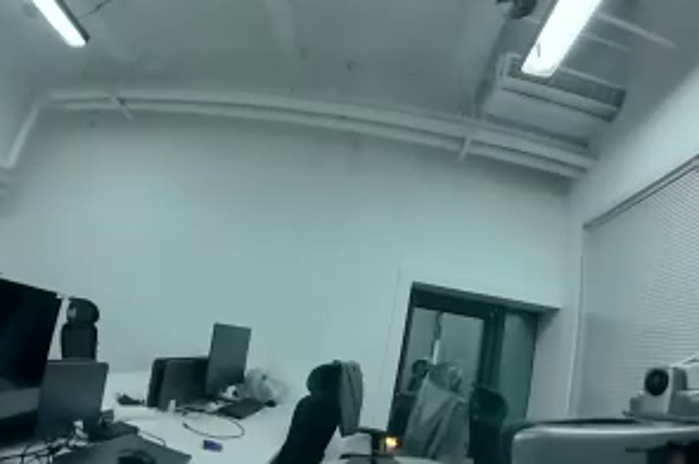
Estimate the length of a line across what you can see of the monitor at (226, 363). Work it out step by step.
Physical size ≈ 38.1 cm
Opposite edges: (223, 389), (232, 325)
Size in the image = √((232 - 223)² + (389 - 325)²) = 65 px
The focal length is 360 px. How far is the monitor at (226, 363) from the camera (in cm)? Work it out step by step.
Distance = focal length · physical size / size in the image = 360 · 38.1 / 65 = 211.0 cm
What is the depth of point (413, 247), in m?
2.73
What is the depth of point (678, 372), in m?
0.18
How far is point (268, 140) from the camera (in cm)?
285.1
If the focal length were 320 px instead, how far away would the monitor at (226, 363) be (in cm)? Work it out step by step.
Distance = focal length · physical size / size in the image = 320 · 38.1 / 65 = 187.6 cm
